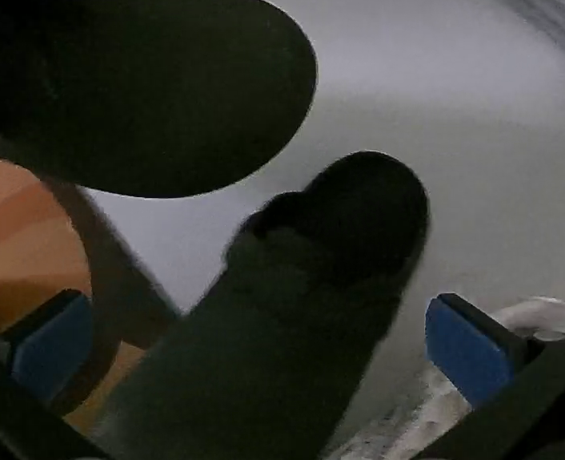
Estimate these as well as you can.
> For this image, determine the depth of the floor near (471, 98).
Approximately 0.536 m.
> How much further from the lens than pixel (261, 38) is pixel (214, 216)?
My estimate is 0.161 m.
> the black clog near (79, 66) further than 0.1 m from cam
True or false?
True
> i need the depth for pixel (147, 36)
Roughly 0.256 m.
> Next, the distance between the black clog near (79, 66) and the floor near (471, 98).
It's about 0.398 m.
> Estimate, in the real 3D scene, the distance from pixel (214, 216) to pixel (374, 106).
Roughly 0.179 m.
> Guess how far pixel (540, 117) is from the lens.
Its depth is about 0.535 m.
> How long would a straight line from pixel (259, 445) to pixel (147, 36) be?
Around 0.220 m, point to point.
